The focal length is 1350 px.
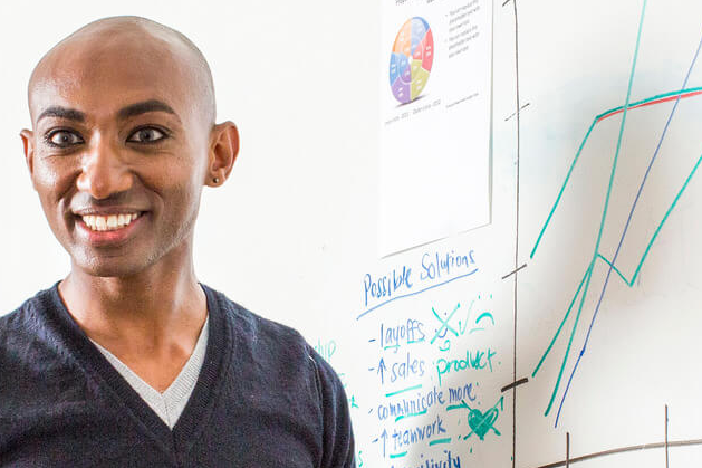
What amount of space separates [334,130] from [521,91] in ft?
1.08

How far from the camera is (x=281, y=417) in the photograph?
1.40 m

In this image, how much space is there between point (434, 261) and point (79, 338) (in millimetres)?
394

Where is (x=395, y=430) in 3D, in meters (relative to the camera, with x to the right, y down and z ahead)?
(0.05, 0.22, 1.51)

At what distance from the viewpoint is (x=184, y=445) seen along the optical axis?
1325 mm

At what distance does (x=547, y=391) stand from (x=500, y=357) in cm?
8

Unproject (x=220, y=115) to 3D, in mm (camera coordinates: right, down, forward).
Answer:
(-185, -167, 1928)

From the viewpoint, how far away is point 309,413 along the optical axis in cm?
144

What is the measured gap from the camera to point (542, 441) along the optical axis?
131cm

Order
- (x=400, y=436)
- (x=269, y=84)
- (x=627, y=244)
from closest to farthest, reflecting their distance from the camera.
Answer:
(x=627, y=244) → (x=400, y=436) → (x=269, y=84)

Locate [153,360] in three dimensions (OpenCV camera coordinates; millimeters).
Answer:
(-206, 132, 1403)

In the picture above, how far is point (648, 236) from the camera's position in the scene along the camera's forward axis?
4.04 ft

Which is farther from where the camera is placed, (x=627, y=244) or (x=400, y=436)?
(x=400, y=436)

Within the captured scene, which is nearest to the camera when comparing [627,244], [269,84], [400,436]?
[627,244]

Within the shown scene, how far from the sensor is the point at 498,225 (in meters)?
1.41

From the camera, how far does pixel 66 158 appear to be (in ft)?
4.73

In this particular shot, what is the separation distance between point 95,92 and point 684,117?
61 centimetres

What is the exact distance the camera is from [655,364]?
1198 mm

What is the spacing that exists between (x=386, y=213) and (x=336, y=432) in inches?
10.4

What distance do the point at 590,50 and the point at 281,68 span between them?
1.89 feet

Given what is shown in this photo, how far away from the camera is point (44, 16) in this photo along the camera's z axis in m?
2.52

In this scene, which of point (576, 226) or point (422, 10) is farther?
point (422, 10)
